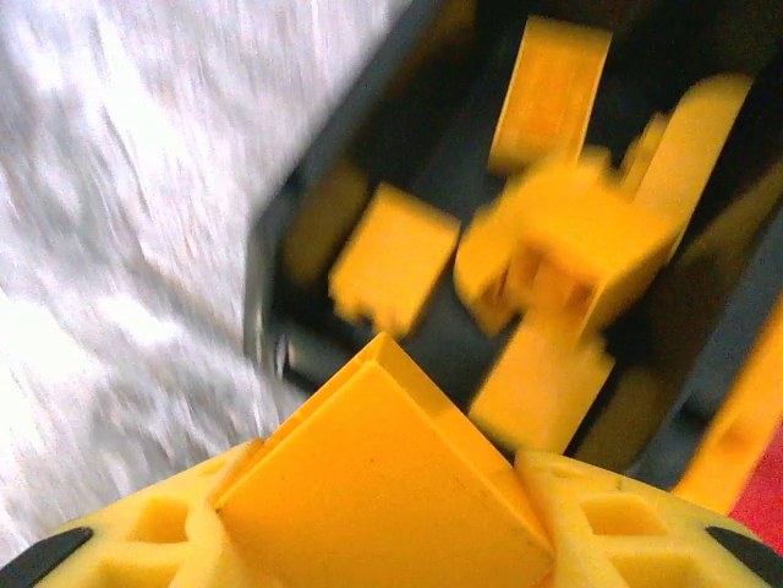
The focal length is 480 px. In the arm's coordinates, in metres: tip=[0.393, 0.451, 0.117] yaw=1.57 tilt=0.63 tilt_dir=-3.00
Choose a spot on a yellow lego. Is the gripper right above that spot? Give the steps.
Yellow lego: pixel (367, 447)
Where the gripper would land: (398, 475)
Gap right in the picture ≈ -0.001 m
Gap up in the picture ≈ 0.009 m
Picture right, in the arm's axes = (cos(yaw), sin(yaw)) = (cos(1.57), sin(1.57)) = (0.001, 1.000)
Picture up, in the arm's axes = (-sin(yaw), cos(yaw)) = (-1.000, 0.001)
Move = gap right × picture right + gap up × picture up = -0.001 × (0.001, 1.000) + 0.009 × (-1.000, 0.001) = (-0.009, -0.001) m
Goal = tip + move = (0.393, 0.451) + (-0.009, -0.001) = (0.384, 0.450) m
Distance to move = √((-0.009)² + (-0.001)²) = 0.009 m
Lined up (within 0.02 m)? 0.009 < 0.02, so yes
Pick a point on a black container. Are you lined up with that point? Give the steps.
Black container: pixel (274, 331)
Where the gripper would land: (398, 475)
Gap right in the picture ≈ -0.044 m
Gap up in the picture ≈ 0.035 m
Picture right, in the arm's axes = (cos(yaw), sin(yaw)) = (cos(1.57), sin(1.57)) = (0.001, 1.000)
Picture up, in the arm's axes = (-sin(yaw), cos(yaw)) = (-1.000, 0.001)
Move = gap right × picture right + gap up × picture up = -0.044 × (0.001, 1.000) + 0.035 × (-1.000, 0.001) = (-0.035, -0.044) m
Goal = tip + move = (0.393, 0.451) + (-0.035, -0.044) = (0.358, 0.407) m
Distance to move = √((-0.035)² + (-0.044)²) = 0.056 m
Lined up (within 0.02 m)? 0.056 ≥ 0.02, so no
